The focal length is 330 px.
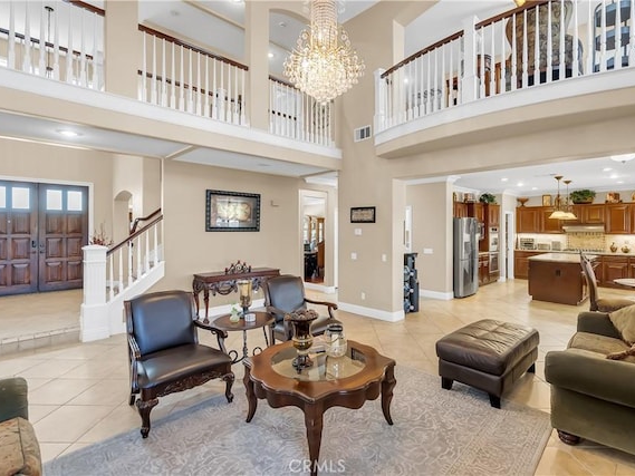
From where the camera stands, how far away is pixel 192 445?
235cm

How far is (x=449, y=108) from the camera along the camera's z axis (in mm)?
4014

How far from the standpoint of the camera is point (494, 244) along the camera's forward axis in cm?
910

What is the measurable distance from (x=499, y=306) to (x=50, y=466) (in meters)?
7.01

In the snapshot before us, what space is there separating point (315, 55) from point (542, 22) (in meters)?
2.46

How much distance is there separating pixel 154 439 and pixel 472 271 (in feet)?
23.4

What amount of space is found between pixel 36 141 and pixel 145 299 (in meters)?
3.15

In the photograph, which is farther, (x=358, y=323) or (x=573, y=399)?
(x=358, y=323)

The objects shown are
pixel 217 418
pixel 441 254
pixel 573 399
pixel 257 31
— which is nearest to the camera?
pixel 573 399

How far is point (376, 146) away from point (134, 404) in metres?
4.57

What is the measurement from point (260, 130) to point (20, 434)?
167 inches

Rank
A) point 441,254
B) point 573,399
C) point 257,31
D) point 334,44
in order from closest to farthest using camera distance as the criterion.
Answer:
point 573,399 < point 334,44 < point 257,31 < point 441,254

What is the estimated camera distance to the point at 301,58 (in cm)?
354

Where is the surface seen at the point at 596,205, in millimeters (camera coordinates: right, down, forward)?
(7833, -908, 8999)

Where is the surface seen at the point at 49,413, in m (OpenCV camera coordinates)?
(-2.20, 1.44, 2.79)

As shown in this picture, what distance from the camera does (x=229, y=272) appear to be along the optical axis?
228 inches

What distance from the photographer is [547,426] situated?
250 centimetres

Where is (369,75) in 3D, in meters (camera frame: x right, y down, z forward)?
(0.94, -2.87, 5.79)

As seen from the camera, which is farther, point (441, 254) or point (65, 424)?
point (441, 254)

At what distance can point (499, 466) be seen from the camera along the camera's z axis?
6.88 feet

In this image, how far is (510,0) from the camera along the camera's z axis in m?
5.43

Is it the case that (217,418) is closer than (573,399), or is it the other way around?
(573,399)

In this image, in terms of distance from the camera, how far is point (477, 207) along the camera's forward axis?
875 centimetres
